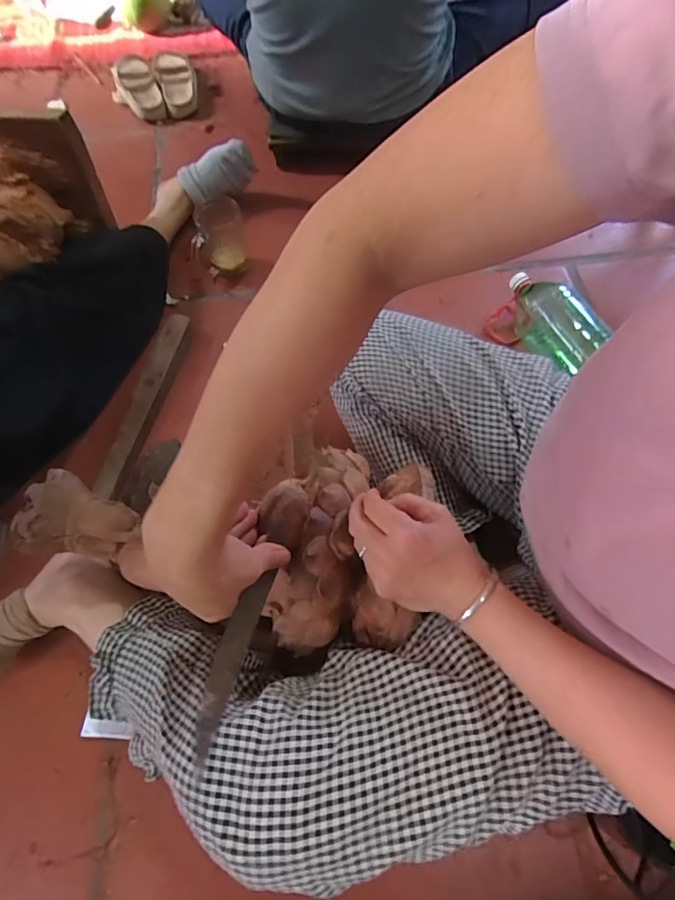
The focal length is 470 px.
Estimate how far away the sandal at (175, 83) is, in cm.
102.4
